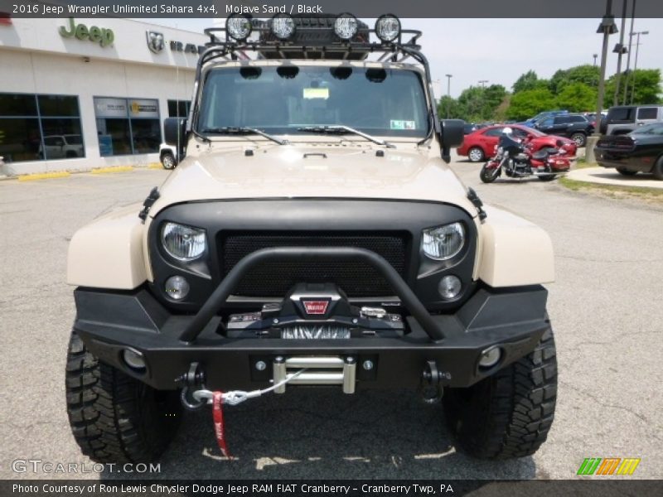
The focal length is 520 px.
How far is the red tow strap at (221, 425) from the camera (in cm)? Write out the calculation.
Opposite edges: (216, 391), (224, 456)
Real size ≈ 26.1 cm
Apparent size = √((224 - 216)² + (456 - 391)²) = 65 px
Depth = focal length · real size / apparent size = 520 · 26.1 / 65 = 208.8 cm
